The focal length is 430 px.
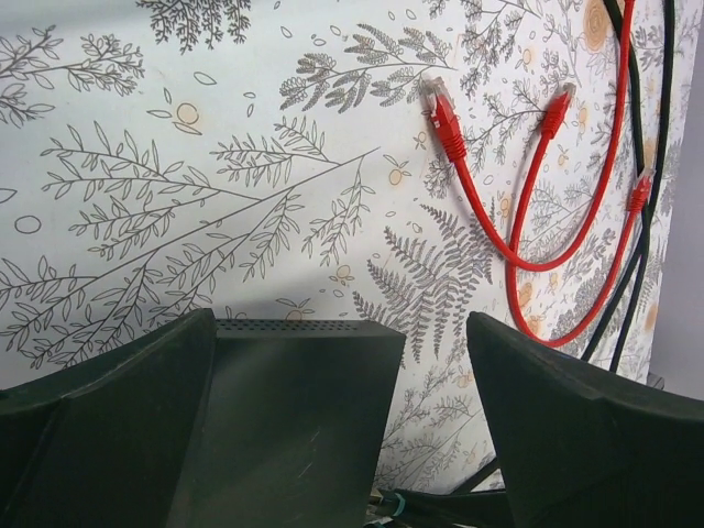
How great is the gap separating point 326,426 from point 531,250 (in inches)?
8.63

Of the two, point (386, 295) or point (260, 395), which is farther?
point (386, 295)

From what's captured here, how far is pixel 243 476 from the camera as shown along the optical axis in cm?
16.9

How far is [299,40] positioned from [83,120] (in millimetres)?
88

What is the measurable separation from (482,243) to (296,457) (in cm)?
17.7

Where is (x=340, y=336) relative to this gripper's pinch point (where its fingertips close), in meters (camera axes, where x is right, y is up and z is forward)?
(0.000, -0.011, 0.036)

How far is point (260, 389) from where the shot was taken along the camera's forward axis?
0.165 meters

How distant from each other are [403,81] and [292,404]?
0.524 ft

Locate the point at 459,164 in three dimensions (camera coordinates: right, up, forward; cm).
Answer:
(6.4, 5.7, 23.8)

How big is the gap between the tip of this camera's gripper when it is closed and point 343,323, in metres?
0.062

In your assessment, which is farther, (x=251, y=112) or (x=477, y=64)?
(x=477, y=64)

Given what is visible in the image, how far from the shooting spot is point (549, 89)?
11.62 inches

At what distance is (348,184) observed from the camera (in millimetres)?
203

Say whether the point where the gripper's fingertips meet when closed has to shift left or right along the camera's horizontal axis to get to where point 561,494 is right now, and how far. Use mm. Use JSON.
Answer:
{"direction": "right", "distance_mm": 45}

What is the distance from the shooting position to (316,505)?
0.648ft

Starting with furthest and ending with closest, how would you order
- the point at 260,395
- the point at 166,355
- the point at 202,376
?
the point at 260,395 > the point at 202,376 > the point at 166,355

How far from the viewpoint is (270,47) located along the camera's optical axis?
166 mm

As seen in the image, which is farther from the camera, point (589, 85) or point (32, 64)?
point (589, 85)

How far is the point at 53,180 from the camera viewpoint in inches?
5.19

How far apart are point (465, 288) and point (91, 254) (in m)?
0.215

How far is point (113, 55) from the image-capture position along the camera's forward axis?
135 mm

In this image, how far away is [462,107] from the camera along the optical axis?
0.795 feet

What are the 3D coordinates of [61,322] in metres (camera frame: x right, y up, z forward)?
(-0.093, -0.018, 0.141)

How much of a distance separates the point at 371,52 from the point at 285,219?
0.087 metres

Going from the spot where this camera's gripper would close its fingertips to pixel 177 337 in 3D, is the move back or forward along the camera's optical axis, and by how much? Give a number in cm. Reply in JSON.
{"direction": "back", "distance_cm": 3.2}

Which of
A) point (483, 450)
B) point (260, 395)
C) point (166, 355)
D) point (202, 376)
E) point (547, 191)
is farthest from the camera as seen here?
point (483, 450)

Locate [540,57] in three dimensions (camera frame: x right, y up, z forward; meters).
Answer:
(0.130, 0.138, 0.280)
